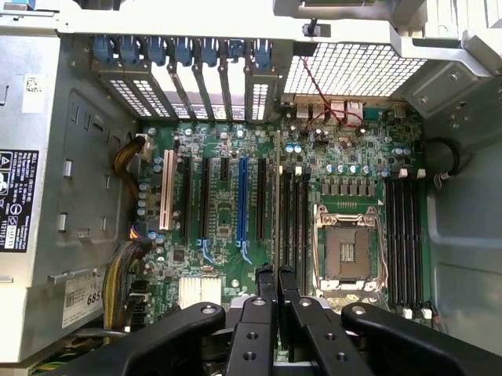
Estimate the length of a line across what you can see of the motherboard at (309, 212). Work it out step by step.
Actual size ~ 31.8 cm
Edges: (136, 218), (423, 209)
Size in the image = sqrt((423 - 136)**2 + (218 - 209)**2) = 287 px
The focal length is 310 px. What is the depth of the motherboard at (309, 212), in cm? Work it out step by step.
Depth = focal length * actual size / size in the image = 310 * 31.8 / 287 = 34.3 cm
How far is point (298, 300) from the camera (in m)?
0.116
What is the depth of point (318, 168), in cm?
34.9
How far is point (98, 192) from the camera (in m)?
0.267
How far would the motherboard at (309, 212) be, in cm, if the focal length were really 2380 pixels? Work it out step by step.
Depth = focal length * actual size / size in the image = 2380 * 31.8 / 287 = 263.7 cm
